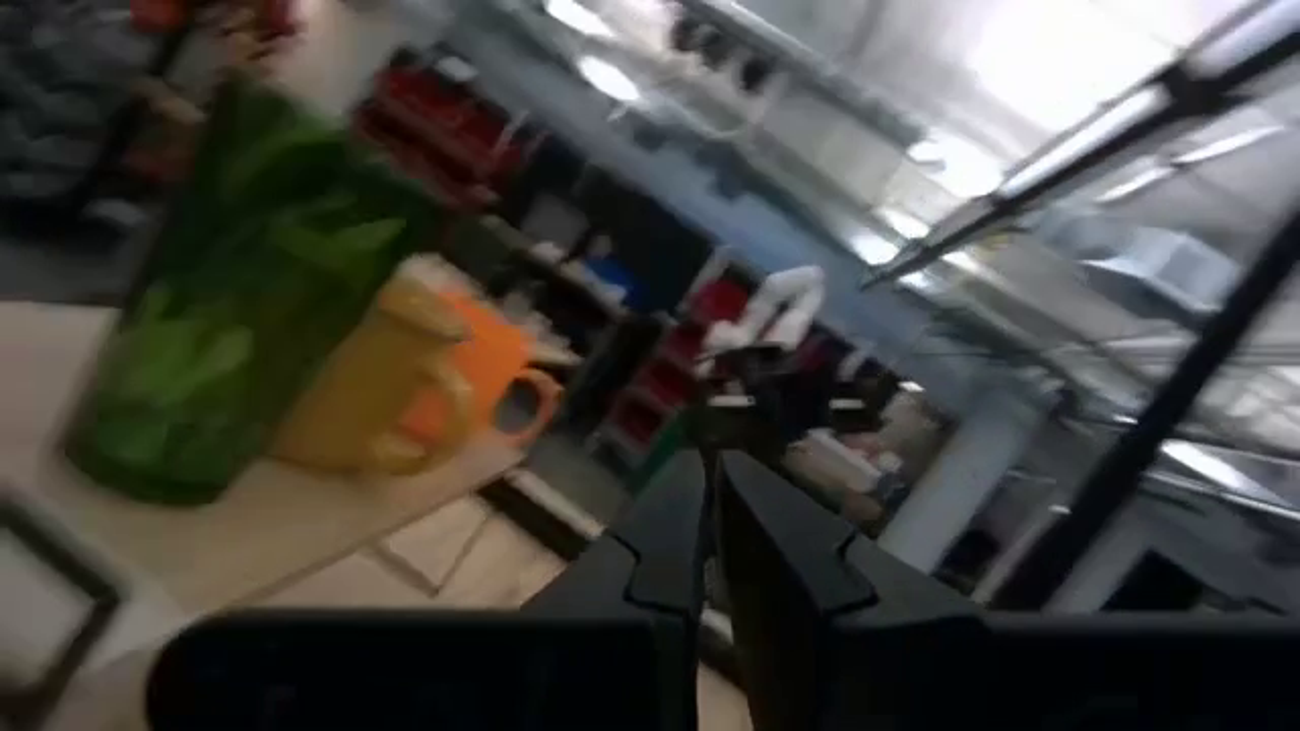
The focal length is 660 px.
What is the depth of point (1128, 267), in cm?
343.7
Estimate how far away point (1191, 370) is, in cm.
80.2
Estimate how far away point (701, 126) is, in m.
4.722
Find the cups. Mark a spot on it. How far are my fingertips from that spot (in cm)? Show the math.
Where the fingertips would meet: pixel (715, 487), depth ≈ 11.0 cm
Cups: pixel (222, 325), depth ≈ 23.9 cm
Forward = object depth − fingertip depth = 23.9 − 11.0 = 12.9 cm
Right of the fingertips ≈ -16.8 cm
Down from the fingertips ≈ -3.6 cm
Total distance = √(forward² + right² + down²) = √(12.9² + (-16.8)² + (-3.6)²) = 21.5 cm
